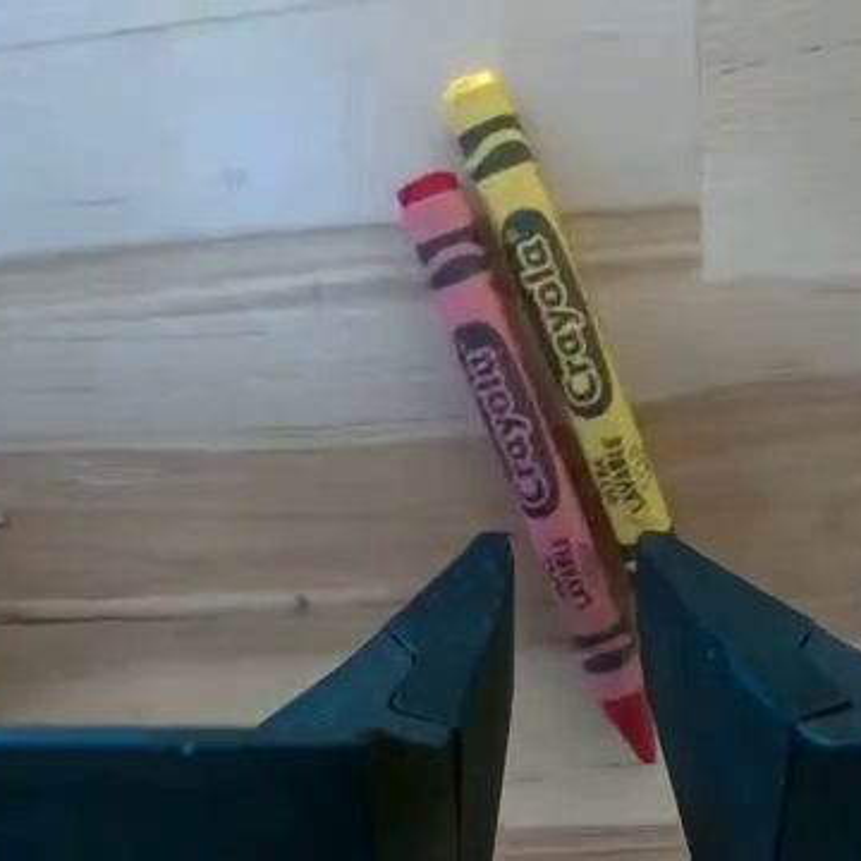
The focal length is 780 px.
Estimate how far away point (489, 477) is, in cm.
11.8
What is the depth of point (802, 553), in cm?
11.8
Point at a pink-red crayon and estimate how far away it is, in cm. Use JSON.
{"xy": [438, 214], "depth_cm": 10.5}
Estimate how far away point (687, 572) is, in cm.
9.1
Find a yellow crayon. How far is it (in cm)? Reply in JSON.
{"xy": [481, 111], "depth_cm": 10.2}
